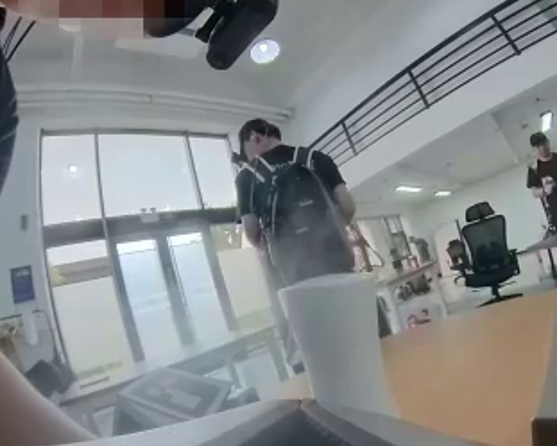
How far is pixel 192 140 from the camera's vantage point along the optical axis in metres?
5.435

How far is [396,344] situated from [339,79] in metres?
5.578

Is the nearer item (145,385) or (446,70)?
(145,385)

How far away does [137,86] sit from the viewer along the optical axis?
168.76 inches

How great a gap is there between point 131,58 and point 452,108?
543.1cm

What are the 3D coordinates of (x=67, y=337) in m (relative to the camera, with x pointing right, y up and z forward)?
(-2.957, -1.470, 3.047)

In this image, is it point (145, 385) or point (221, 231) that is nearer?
point (145, 385)

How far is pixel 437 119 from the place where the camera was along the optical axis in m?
3.614

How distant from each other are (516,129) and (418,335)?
535.7 centimetres

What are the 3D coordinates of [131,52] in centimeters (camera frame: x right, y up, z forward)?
(-271.6, 318.3, 442.3)

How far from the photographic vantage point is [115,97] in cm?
414.7

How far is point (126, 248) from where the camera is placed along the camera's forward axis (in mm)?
4018

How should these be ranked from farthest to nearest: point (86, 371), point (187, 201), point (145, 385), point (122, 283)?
1. point (187, 201)
2. point (122, 283)
3. point (86, 371)
4. point (145, 385)

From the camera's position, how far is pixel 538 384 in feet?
0.729

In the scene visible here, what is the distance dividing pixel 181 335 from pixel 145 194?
244.2 centimetres

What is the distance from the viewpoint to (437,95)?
143.09 inches

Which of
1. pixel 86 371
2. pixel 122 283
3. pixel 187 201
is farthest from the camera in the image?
pixel 187 201

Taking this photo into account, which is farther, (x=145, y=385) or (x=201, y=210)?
(x=201, y=210)

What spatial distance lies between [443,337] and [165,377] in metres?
0.578

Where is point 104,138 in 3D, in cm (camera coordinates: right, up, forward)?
(-304.9, 153.6, 438.2)

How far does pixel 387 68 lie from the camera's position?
4235 mm

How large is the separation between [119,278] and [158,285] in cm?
62.1

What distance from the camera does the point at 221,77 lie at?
5.544m
